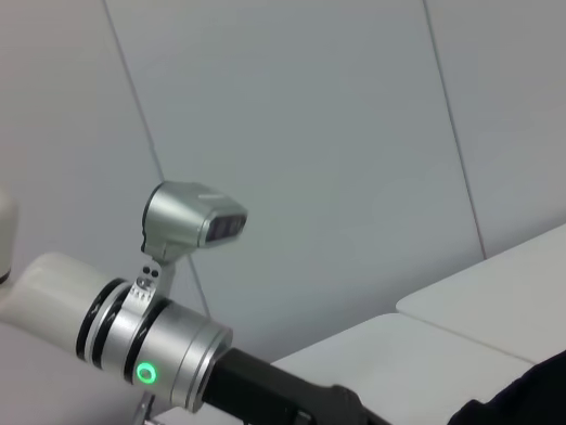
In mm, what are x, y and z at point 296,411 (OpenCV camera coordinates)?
(9, 129, 429)

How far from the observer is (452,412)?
572mm

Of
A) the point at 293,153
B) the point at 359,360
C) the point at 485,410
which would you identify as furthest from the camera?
the point at 293,153

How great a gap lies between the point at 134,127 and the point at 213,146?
9.4 centimetres

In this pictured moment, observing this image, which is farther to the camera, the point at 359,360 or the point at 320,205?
the point at 320,205

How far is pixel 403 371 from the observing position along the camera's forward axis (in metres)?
0.669

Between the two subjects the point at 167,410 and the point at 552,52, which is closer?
the point at 167,410

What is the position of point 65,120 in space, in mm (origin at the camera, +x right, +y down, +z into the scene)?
(-241, -102, 728)

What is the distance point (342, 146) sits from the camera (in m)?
0.841

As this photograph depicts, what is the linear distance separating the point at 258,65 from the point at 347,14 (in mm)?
132

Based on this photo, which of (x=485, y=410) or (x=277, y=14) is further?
(x=277, y=14)

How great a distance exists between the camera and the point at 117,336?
17.41 inches

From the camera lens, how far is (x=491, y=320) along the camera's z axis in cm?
71.9

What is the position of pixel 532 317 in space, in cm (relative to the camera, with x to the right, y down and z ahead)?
(26.1, 10.9, 69.8)

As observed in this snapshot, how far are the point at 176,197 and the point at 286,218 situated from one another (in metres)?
0.386

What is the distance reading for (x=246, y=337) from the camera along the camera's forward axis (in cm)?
83.5

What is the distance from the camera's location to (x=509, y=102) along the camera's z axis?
910 millimetres

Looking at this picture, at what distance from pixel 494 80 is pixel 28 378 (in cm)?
69.8

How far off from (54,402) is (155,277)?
38.5 cm

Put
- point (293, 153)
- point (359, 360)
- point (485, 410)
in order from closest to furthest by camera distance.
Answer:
1. point (485, 410)
2. point (359, 360)
3. point (293, 153)

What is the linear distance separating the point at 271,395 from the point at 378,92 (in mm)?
511

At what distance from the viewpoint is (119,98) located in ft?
2.439

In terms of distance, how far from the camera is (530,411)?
1.729 feet
